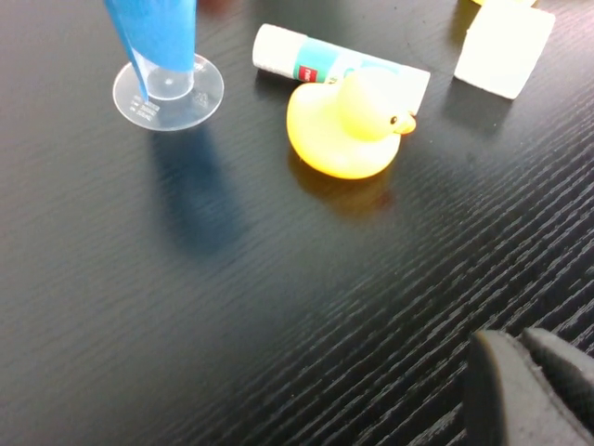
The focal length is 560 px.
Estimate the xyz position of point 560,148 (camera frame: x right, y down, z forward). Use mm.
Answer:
(122, -37, 266)

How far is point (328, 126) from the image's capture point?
239 millimetres

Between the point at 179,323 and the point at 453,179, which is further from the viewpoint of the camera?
the point at 453,179

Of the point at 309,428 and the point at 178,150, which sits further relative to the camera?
the point at 178,150

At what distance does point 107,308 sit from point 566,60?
260 millimetres

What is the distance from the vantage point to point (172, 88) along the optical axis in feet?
0.849

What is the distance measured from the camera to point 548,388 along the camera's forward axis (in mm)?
90

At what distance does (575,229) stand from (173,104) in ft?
0.611

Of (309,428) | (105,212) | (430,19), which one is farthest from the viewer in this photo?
(430,19)

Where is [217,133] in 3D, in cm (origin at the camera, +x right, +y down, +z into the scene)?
(-3.8, -4.4, 26.1)

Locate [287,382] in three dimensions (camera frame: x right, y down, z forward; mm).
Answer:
(-4, 53, 197)

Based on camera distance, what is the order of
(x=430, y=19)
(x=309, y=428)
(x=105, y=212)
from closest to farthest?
(x=309, y=428) → (x=105, y=212) → (x=430, y=19)

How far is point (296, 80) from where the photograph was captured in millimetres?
282

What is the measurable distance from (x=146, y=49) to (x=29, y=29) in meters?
0.103

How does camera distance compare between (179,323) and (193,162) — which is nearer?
(179,323)

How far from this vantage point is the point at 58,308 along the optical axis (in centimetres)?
20.9

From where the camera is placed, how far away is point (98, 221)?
230mm

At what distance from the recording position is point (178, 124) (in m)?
0.260

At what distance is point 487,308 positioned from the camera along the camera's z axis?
0.217 metres

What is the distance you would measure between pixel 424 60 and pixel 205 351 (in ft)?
0.621

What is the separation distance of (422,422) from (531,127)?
156 mm

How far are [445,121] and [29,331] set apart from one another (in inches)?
7.89

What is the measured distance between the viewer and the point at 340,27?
30.8 centimetres
